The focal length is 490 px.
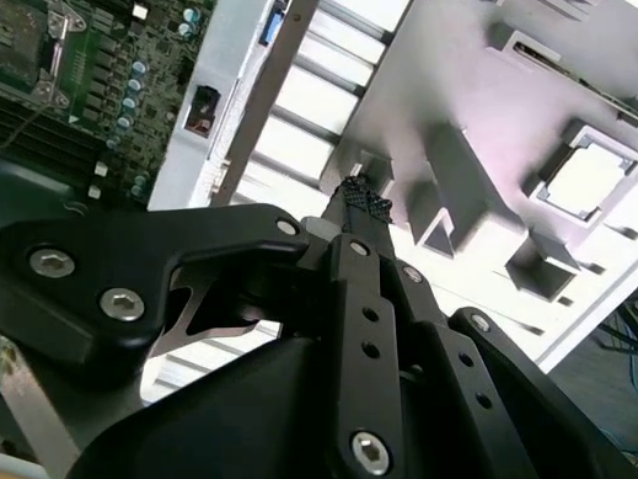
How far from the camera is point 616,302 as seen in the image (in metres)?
0.44

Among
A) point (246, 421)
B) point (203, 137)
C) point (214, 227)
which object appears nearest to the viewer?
point (246, 421)

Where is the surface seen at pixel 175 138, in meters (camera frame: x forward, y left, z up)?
(0.193, 0.057, 0.040)

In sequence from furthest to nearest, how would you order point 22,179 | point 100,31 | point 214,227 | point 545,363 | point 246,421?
point 545,363 → point 22,179 → point 100,31 → point 214,227 → point 246,421

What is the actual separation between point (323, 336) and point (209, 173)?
0.16 metres

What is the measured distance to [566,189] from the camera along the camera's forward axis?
0.36 m

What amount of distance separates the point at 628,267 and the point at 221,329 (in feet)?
1.39

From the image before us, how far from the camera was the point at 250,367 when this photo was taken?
7.7cm

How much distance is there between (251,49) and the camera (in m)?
0.18

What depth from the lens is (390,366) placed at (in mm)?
82

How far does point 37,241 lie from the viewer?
7.6cm

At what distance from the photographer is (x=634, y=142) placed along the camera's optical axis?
1.155ft

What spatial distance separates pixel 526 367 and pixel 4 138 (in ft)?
1.25

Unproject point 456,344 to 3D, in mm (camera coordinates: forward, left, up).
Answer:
(97, -28, -21)

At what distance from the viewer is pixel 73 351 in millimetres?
68

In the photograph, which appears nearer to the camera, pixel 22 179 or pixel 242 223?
pixel 242 223

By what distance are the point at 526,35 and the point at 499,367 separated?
284 mm

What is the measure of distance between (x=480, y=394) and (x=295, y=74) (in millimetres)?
299

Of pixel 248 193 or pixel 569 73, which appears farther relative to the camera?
pixel 248 193

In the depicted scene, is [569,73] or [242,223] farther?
[569,73]

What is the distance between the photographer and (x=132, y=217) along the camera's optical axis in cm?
9.2

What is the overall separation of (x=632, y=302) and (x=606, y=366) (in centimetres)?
27.8

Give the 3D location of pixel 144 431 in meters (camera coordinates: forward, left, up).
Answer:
(0.059, 0.021, -0.024)
